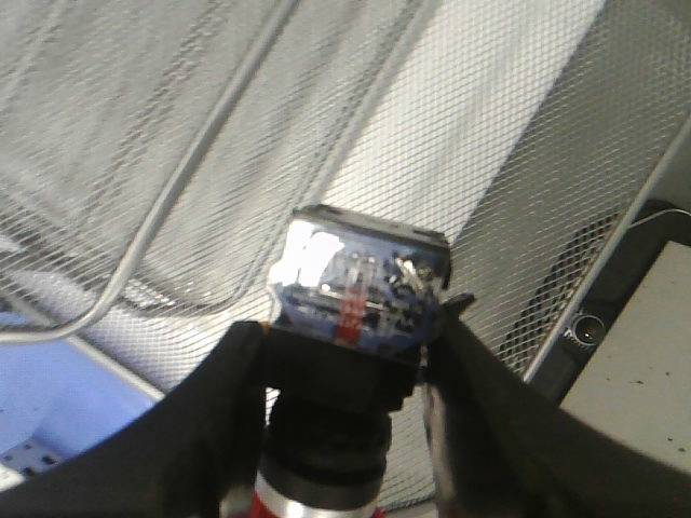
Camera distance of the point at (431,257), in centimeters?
Around 10.7 centimeters.
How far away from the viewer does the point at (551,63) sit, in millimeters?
Around 326 millimeters.
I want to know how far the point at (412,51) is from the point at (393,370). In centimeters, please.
Around 27.3 centimeters.
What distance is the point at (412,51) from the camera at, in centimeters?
Around 33.7 centimeters.
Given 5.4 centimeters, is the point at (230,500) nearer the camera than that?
No.
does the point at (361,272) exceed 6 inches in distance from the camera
No.
